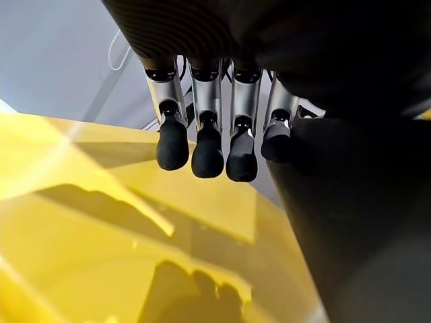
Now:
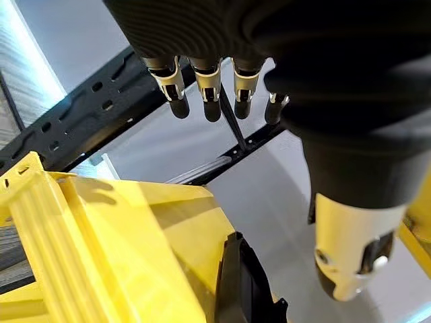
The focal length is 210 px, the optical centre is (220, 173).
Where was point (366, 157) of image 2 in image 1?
on the gripper
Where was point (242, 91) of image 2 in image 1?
moved
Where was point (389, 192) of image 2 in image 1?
on the gripper
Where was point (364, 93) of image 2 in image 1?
on the gripper
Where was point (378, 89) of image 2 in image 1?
on the gripper
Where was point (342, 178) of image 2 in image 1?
on the gripper
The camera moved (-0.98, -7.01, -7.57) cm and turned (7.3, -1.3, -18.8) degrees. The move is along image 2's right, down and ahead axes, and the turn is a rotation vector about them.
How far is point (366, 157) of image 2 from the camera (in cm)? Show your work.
Same point in image 1: it moves with the camera, so can't triangulate
Depth by eye: about 6.7 cm
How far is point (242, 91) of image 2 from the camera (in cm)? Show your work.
Same point in image 1: it moved, so can't triangulate
Depth by eye: about 16.5 cm
